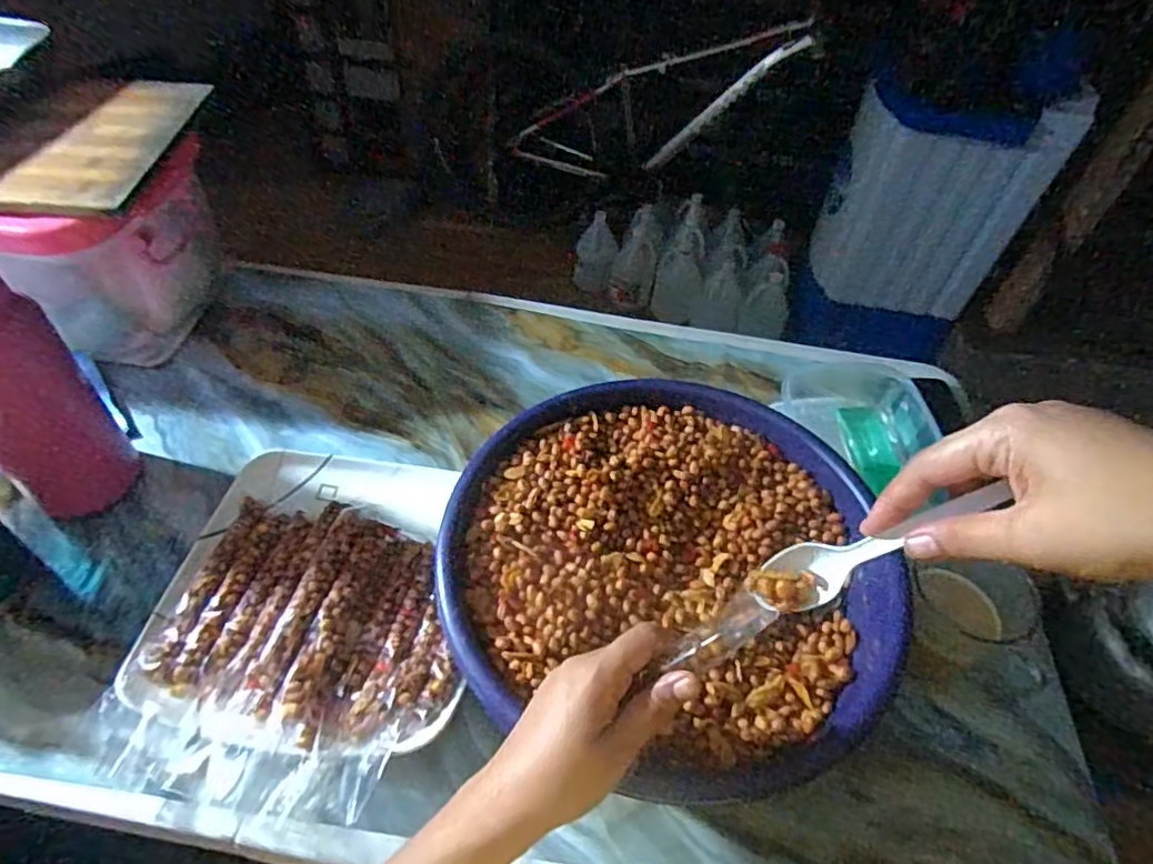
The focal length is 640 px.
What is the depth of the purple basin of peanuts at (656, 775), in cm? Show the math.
Opposite edges: (436, 591), (908, 591)
Real size ~ 38.7 cm
Apparent size = 908 - 436 = 472 px
Depth = focal length * real size / apparent size = 640 * 38.7 / 472 = 52.5 cm
